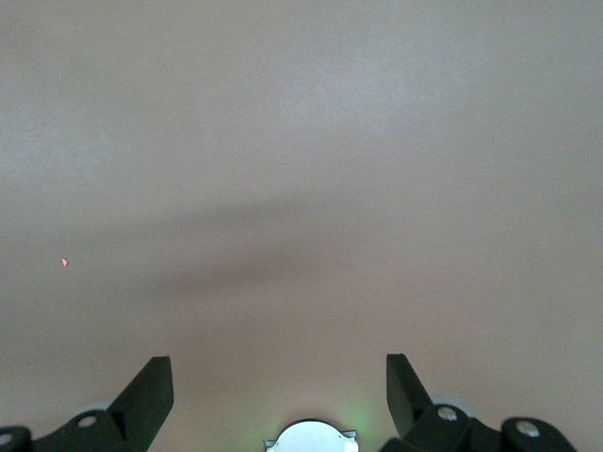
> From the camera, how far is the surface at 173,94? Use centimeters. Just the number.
57.9
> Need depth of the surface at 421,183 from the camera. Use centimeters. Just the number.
60.5
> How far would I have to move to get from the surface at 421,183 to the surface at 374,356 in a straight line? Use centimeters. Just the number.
33.1
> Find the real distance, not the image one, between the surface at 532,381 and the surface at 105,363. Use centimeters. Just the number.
82.1
